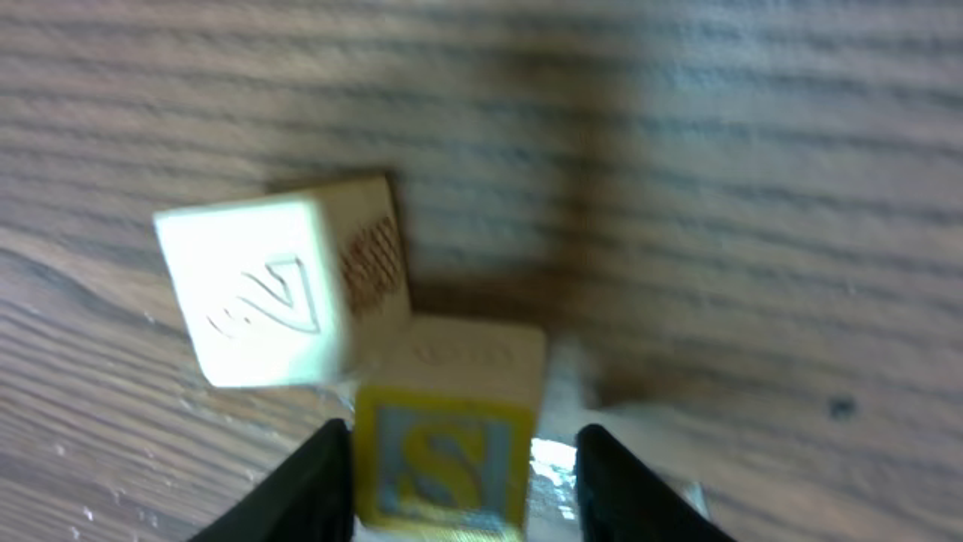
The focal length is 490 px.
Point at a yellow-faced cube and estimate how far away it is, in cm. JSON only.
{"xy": [449, 396], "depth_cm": 7.7}
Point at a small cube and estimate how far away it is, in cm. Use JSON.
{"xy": [286, 261], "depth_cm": 7.6}
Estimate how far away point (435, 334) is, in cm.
9.9
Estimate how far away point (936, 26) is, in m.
0.077
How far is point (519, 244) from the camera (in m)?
0.099
